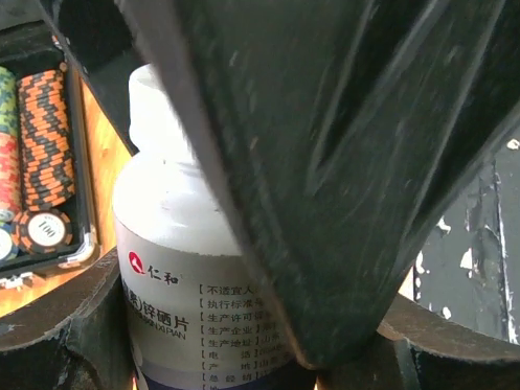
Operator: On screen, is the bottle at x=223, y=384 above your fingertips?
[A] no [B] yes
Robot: [A]
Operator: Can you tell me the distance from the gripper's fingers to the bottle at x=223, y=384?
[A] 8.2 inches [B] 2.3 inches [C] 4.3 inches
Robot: [B]
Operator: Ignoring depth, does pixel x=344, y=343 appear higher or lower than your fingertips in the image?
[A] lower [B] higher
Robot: [A]
